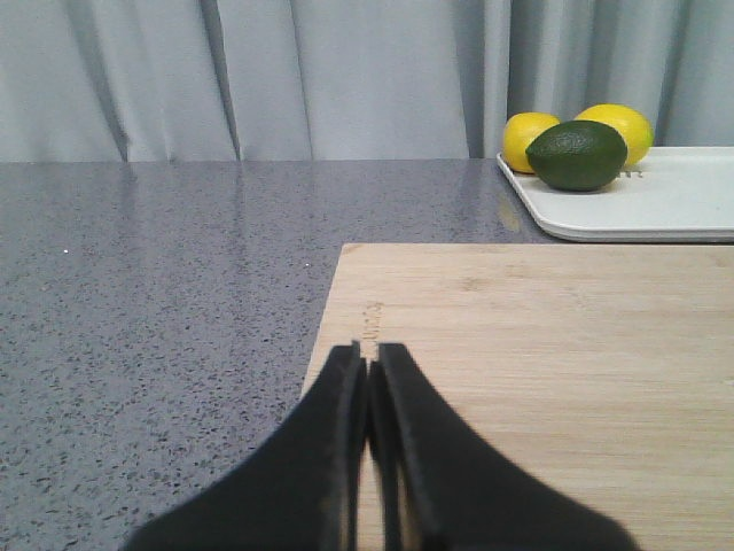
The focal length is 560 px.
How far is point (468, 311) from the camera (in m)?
0.29
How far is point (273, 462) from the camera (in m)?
0.07
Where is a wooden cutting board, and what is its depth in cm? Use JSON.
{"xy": [585, 356], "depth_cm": 25.5}
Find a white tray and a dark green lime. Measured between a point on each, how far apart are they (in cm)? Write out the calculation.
White tray: at (677, 195), depth ≈ 51.5 cm
Dark green lime: at (577, 155), depth ≈ 49.8 cm
Gap in the image plane ≈ 10.2 cm
Depth gap = 51.5 − 49.8 = 1.7 cm
Straight-line distance = √(gap in the image plane² + depth gap²) = √(10.2² + 1.7²) = 10.3 cm
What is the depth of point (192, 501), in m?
0.06
